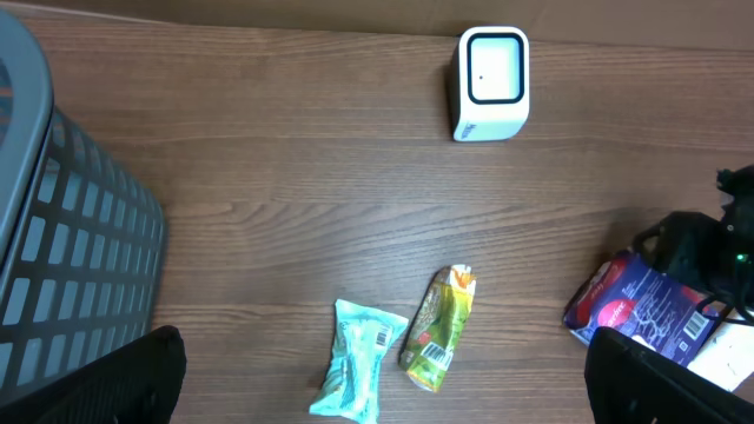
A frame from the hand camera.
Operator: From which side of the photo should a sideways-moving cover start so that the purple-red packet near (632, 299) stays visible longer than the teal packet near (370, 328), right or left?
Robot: Left
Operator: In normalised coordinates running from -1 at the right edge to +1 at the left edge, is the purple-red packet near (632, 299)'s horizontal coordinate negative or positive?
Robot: Negative
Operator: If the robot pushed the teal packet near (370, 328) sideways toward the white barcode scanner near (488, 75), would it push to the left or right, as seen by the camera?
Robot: Right
